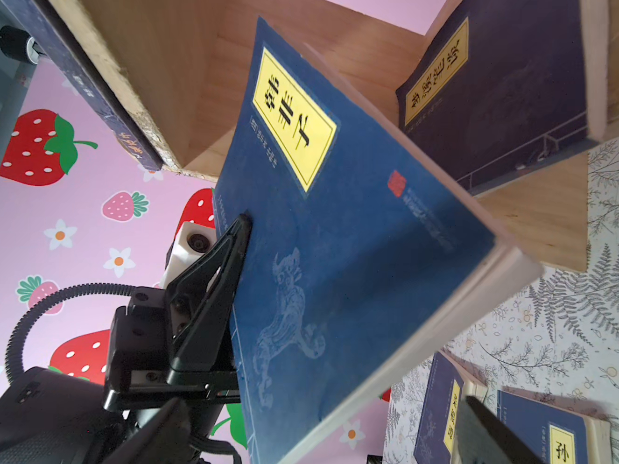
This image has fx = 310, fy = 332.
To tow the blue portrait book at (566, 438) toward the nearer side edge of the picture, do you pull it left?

no

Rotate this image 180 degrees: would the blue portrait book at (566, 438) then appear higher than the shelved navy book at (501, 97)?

yes

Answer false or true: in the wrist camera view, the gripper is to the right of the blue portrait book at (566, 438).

false

